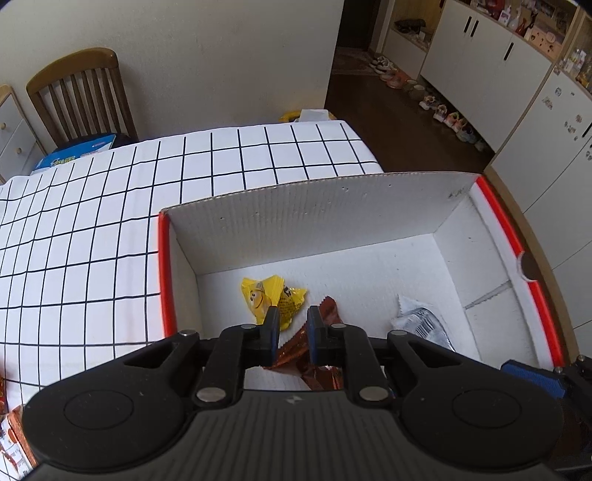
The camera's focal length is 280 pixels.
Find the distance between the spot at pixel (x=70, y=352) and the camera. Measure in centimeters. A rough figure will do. 20 centimeters
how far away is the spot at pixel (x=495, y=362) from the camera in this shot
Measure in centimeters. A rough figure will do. 21 centimeters
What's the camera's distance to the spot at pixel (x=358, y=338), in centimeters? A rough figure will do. 9 centimeters
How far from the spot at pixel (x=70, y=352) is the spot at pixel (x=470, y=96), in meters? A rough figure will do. 2.24 meters
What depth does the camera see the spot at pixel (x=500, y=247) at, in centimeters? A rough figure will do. 20 centimeters
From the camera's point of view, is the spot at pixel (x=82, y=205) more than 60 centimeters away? no
